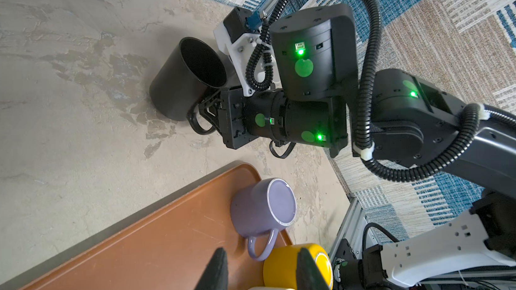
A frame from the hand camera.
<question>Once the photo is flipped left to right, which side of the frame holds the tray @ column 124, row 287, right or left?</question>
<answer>right</answer>
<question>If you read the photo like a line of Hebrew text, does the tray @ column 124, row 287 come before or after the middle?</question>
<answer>after</answer>
